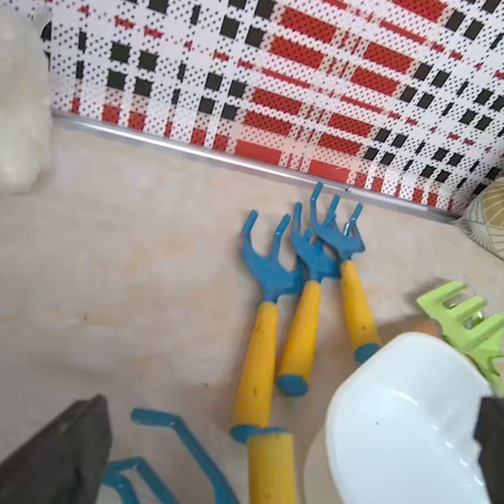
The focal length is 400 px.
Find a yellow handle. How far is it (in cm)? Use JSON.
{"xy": [297, 362], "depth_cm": 31.1}
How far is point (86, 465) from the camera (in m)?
0.09
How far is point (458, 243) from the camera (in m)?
0.59
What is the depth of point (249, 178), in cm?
49.7
